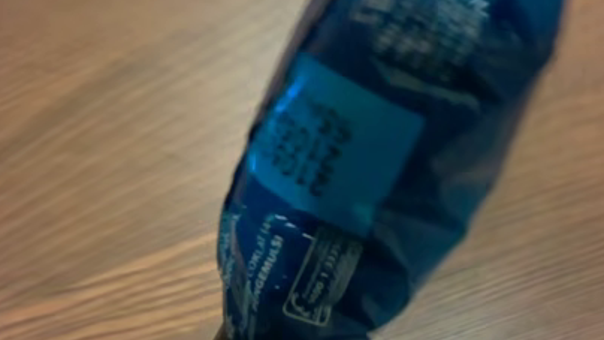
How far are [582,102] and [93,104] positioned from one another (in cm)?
28.4

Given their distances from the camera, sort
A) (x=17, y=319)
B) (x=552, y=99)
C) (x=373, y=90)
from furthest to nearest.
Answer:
(x=17, y=319), (x=552, y=99), (x=373, y=90)

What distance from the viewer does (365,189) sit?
0.06 meters

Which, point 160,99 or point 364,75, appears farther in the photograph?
point 160,99

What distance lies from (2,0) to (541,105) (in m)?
0.33

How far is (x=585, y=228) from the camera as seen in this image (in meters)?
0.28

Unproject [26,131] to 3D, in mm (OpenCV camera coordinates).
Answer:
(-175, -25, 301)

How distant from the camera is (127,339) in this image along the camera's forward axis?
32.0 cm

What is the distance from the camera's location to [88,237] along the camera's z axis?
0.31 m

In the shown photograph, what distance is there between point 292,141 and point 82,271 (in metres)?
0.30

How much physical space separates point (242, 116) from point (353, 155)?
230 mm

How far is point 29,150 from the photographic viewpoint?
0.30 metres

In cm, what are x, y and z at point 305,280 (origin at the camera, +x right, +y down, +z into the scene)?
(0.0, 1.4, 6.4)

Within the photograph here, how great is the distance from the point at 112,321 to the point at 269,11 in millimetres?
222

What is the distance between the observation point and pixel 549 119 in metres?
0.27

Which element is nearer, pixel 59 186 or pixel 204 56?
pixel 204 56

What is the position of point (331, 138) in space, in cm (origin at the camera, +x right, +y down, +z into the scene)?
(0.4, -0.4, 6.2)

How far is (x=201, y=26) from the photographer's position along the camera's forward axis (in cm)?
27.9

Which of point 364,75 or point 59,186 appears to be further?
point 59,186

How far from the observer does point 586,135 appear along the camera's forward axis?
27.1 cm

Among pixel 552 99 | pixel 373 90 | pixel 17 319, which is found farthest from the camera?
pixel 17 319

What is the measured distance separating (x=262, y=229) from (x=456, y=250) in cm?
24.7

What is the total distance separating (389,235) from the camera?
65mm
